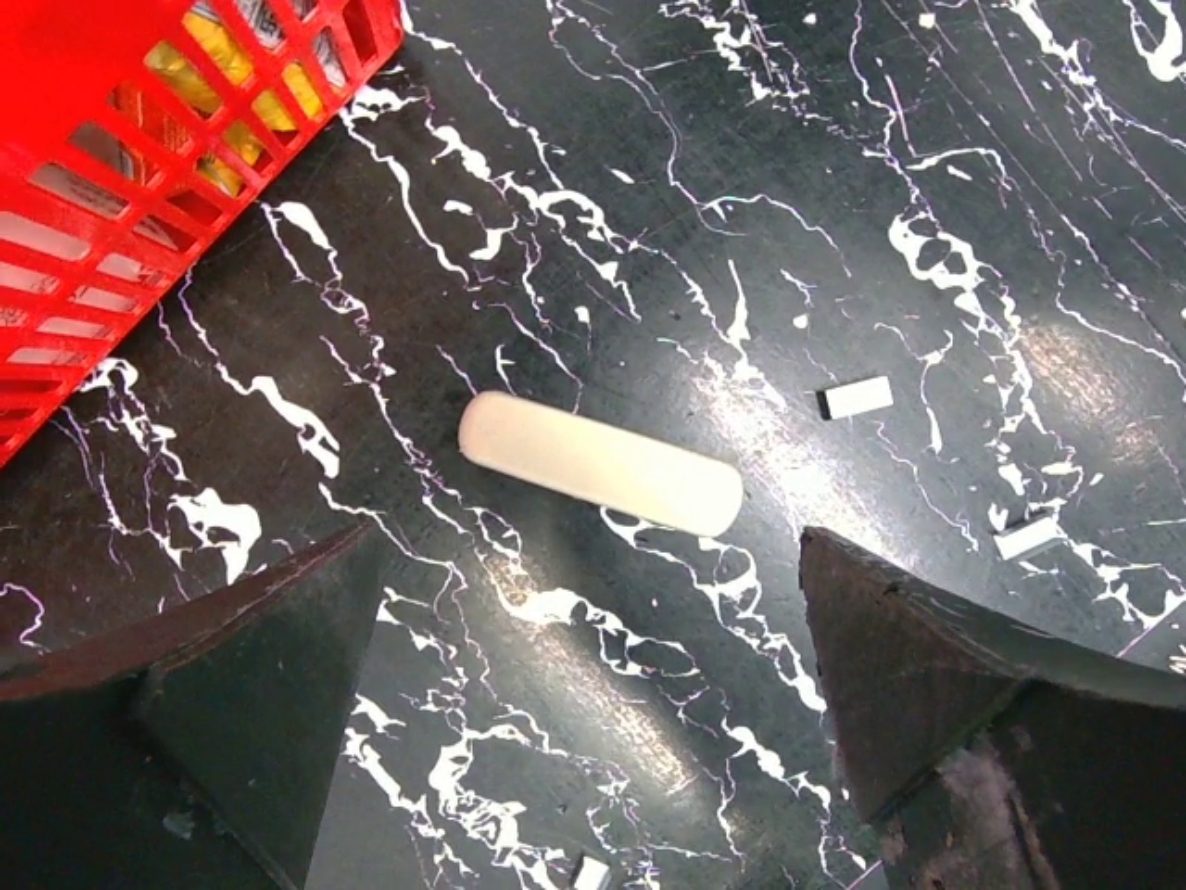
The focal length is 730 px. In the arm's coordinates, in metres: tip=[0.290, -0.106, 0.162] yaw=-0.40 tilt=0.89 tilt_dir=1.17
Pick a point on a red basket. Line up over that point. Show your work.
Red basket: pixel (154, 112)
Where the gripper would land: (589, 507)
Offset right in the picture ≈ -0.130 m
Offset up in the picture ≈ 0.121 m
Picture right, in the arm's axes = (cos(yaw), sin(yaw)) = (cos(-0.40), sin(-0.40)) = (0.921, -0.389)
Picture up, in the arm's axes = (-sin(yaw), cos(yaw)) = (0.389, 0.921)
Move = offset right × picture right + offset up × picture up = -0.130 × (0.921, -0.389) + 0.121 × (0.389, 0.921) = (-0.073, 0.162) m
New position = tip + move = (0.290, -0.106) + (-0.073, 0.162) = (0.217, 0.056) m
Length of the move = √((-0.073)² + 0.162²) = 0.178 m
Lined up to begin with (within 0.02 m)? 0.178 ≥ 0.02, so no
